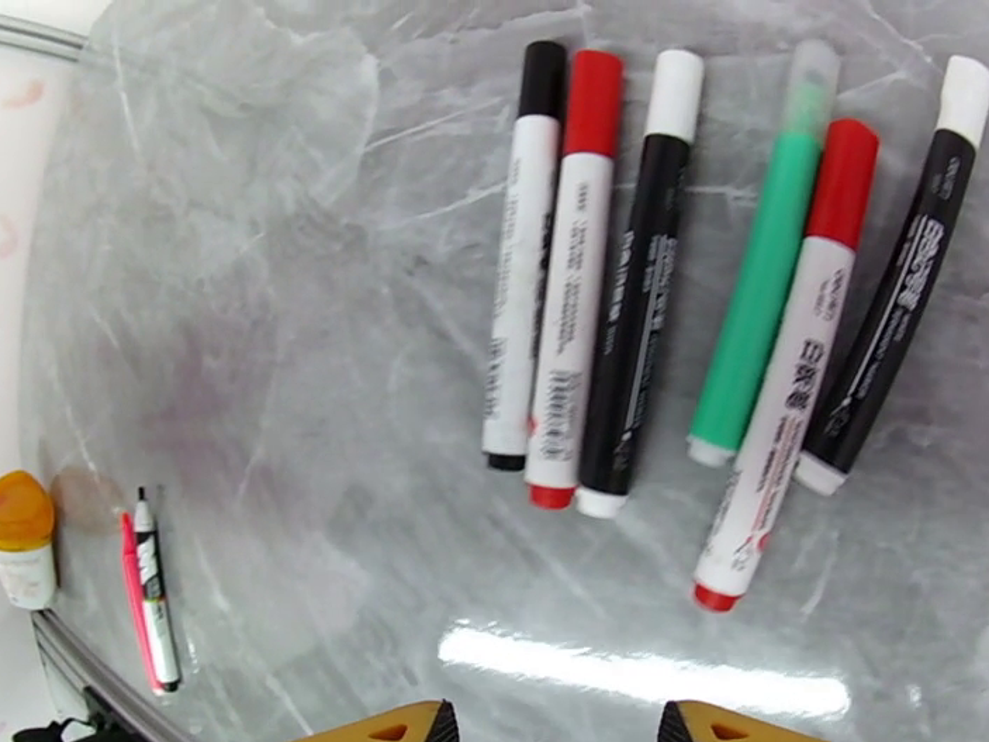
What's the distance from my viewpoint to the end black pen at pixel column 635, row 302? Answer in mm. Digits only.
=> 162
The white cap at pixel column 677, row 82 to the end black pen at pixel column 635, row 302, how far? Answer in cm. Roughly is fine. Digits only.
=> 7
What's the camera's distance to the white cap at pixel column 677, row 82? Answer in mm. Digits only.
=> 153
